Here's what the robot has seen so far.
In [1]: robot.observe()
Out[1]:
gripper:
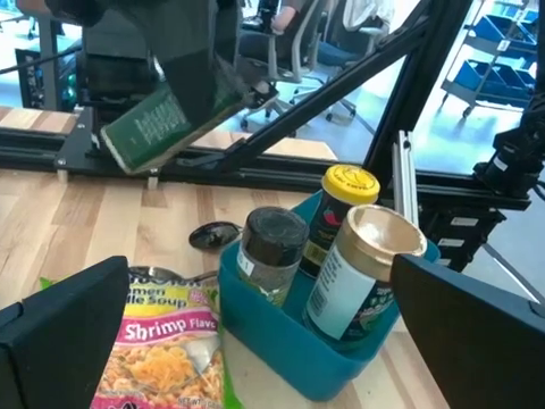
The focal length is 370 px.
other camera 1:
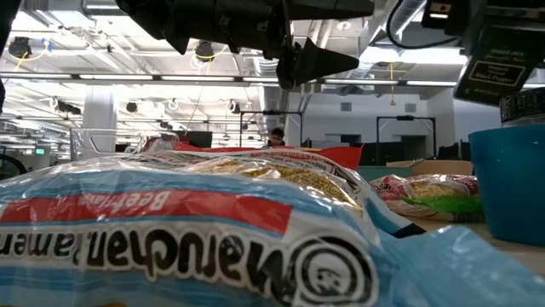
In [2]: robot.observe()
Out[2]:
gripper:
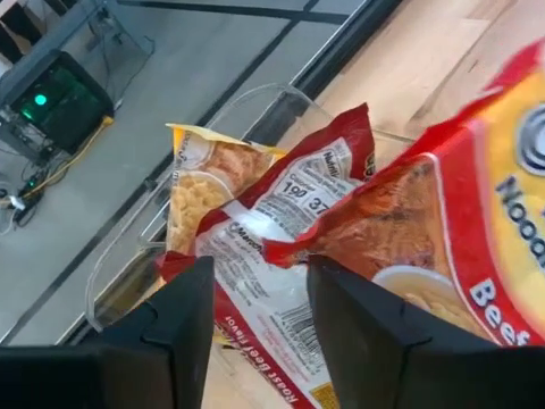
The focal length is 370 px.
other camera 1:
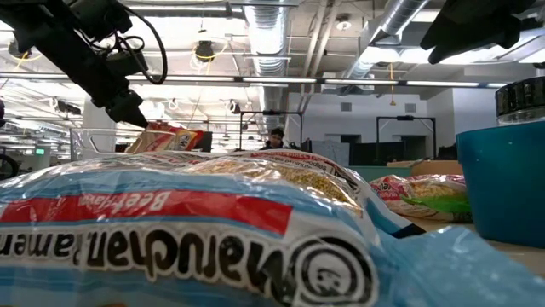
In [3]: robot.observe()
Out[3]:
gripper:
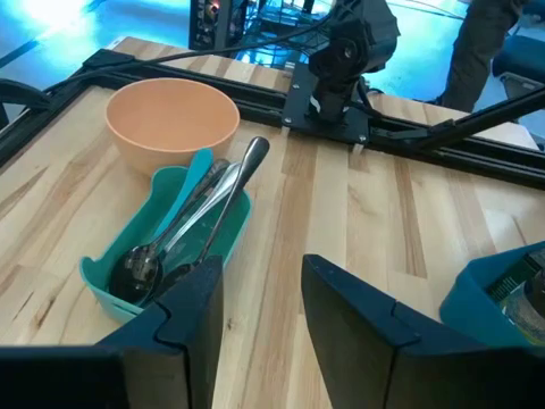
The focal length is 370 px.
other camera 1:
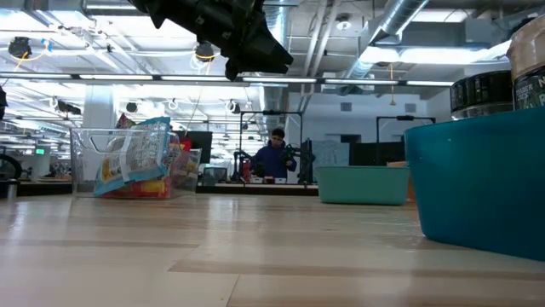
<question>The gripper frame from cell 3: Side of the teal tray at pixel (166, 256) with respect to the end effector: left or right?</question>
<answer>Left</answer>
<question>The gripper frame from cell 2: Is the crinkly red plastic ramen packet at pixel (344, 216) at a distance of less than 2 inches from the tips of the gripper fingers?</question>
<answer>Yes</answer>
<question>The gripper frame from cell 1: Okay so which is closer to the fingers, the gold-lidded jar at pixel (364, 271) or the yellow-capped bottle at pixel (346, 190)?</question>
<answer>The gold-lidded jar</answer>
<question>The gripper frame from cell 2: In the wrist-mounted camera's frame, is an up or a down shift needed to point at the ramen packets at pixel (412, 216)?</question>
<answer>Up</answer>
